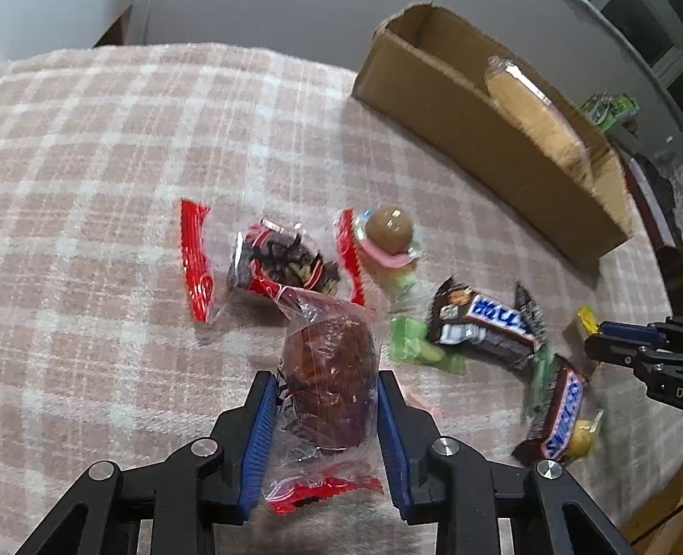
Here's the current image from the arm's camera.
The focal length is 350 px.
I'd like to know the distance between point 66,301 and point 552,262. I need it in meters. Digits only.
0.331
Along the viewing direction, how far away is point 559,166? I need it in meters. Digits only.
0.201
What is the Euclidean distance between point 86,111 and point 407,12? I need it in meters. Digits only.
0.264
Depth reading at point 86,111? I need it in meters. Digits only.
0.169
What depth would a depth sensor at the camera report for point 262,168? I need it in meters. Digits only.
0.193
